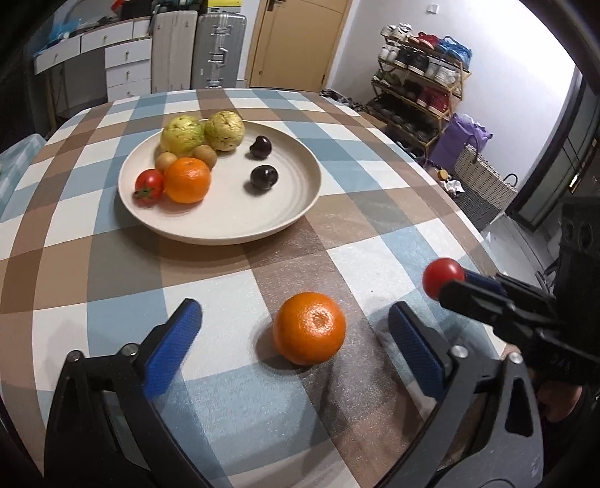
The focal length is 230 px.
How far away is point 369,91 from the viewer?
6.118ft

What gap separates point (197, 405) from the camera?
96mm

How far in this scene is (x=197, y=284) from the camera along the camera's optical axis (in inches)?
5.78

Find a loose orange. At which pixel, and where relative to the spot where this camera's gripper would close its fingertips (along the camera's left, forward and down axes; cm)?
(308, 329), offset (-0.8, -2.0, 1.3)

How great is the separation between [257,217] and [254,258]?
0.041m

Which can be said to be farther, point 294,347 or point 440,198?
point 440,198

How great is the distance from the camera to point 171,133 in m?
0.192

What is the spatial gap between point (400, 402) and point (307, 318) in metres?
0.101

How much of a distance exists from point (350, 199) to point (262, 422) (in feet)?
0.738

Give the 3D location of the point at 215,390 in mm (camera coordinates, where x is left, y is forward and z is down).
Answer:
(45, 105, 89)

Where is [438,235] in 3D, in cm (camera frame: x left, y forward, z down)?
(-18.3, 25.2, 0.0)

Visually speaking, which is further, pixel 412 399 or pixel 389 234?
pixel 389 234

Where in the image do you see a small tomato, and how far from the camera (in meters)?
(149, 184), 0.159 meters

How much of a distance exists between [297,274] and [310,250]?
0.027 meters

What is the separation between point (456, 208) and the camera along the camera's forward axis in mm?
318

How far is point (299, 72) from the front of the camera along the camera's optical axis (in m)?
2.045

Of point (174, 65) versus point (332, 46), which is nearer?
point (174, 65)

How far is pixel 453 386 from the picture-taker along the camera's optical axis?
48mm

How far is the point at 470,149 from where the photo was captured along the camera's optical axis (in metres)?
0.787
